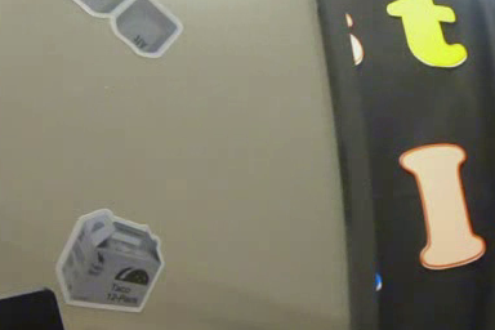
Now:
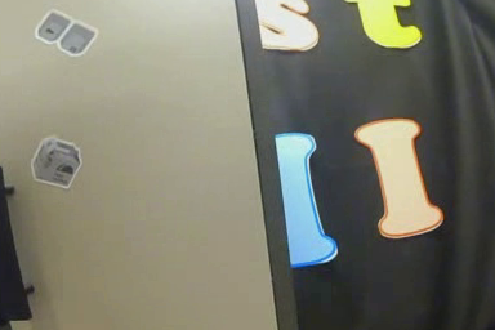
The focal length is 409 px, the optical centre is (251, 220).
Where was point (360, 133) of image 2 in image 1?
[405, 158]
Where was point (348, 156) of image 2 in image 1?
[392, 184]
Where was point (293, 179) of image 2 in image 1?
hidden
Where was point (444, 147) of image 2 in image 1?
[487, 175]
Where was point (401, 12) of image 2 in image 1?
[446, 28]
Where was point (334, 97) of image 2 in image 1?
[379, 119]
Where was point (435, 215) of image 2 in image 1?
[477, 246]
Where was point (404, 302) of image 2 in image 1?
out of view
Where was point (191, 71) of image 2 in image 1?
[276, 113]
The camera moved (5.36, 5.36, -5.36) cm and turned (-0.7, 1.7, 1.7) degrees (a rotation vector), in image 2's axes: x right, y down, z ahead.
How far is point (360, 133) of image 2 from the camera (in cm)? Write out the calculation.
Match in image 1: (405, 158)
Lens distortion: too large to triangulate
Depth by eye ≈ 90.5 cm
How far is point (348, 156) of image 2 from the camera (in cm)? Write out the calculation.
Match in image 1: (392, 184)
Lens distortion: too large to triangulate
Depth by eye ≈ 89.8 cm
